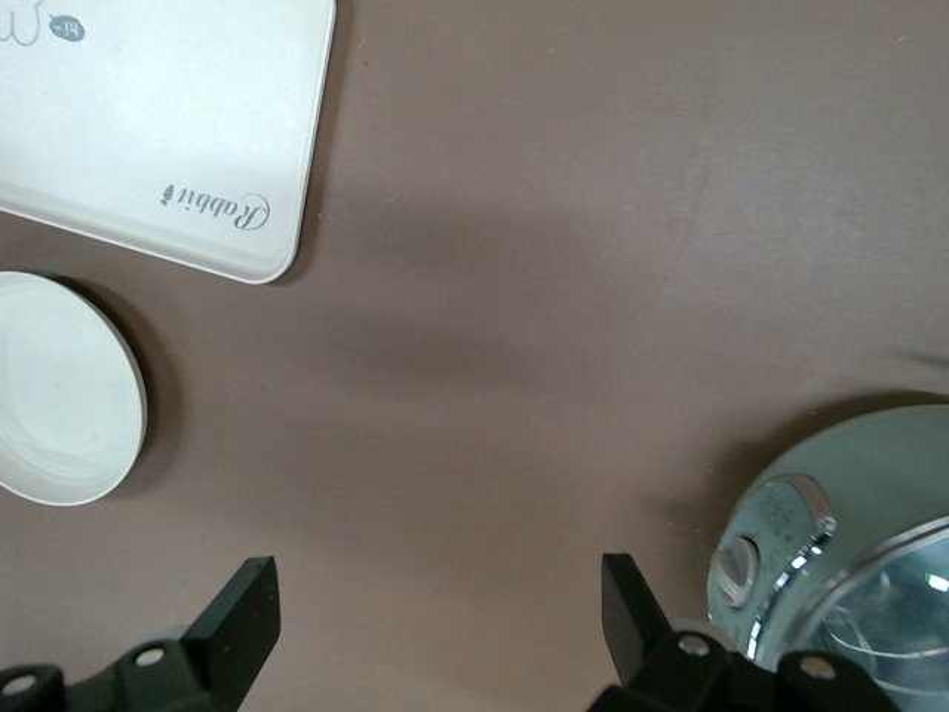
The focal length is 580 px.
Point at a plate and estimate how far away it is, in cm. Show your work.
Pixel: (70, 377)
Opposite edges: (73, 292), (73, 505)
Size in pixels = 505 − 292 = 213 px
True size ≈ 18.0 cm
Distance = focal length × true size / size in pixels = 580 × 18.0 / 213 = 49.0 cm
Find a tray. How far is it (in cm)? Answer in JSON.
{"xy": [159, 119], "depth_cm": 41.2}
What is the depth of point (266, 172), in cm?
40.6
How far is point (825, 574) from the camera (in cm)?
27.1
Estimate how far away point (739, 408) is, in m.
0.385
